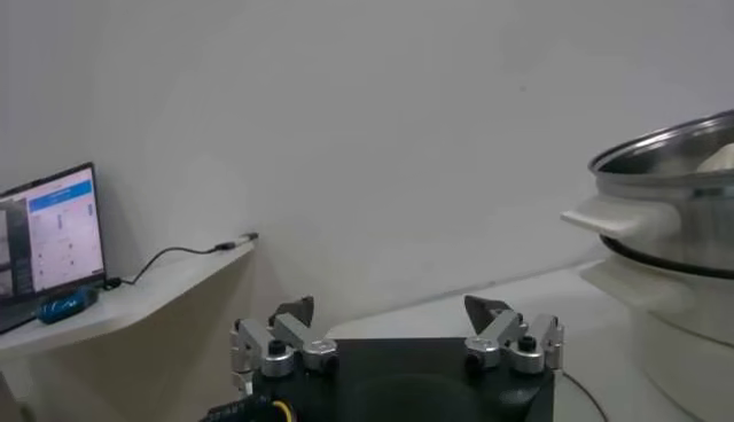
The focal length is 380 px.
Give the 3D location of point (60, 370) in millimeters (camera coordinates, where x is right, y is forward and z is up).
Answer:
(-731, 879, -368)

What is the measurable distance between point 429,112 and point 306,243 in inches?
13.09

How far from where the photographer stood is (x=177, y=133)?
72.4 cm

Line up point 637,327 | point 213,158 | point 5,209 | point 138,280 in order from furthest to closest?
point 5,209 → point 213,158 → point 138,280 → point 637,327

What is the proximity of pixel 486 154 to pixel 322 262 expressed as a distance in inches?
14.28

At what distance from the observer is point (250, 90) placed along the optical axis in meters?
0.69

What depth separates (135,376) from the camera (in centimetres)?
84.8

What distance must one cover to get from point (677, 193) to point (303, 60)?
58.5 centimetres

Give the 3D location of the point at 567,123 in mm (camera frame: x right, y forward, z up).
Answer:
(329, 626, 152)

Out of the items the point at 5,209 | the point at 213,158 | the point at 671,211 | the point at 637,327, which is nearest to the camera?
the point at 671,211

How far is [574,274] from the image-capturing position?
24.87 inches

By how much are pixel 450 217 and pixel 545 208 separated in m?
0.17

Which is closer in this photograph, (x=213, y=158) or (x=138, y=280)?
(x=138, y=280)

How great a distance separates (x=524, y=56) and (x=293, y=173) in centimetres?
44.8

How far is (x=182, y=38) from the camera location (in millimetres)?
686

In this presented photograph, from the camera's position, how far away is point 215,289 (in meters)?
0.78

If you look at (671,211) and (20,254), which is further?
(20,254)

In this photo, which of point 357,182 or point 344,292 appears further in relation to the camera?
point 344,292

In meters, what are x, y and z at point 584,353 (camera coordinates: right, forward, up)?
(0.251, 0.439, -0.163)

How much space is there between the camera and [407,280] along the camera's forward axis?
28.25 inches

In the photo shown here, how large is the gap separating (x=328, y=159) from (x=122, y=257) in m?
0.50

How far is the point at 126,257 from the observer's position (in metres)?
0.79

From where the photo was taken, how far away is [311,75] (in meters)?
0.67
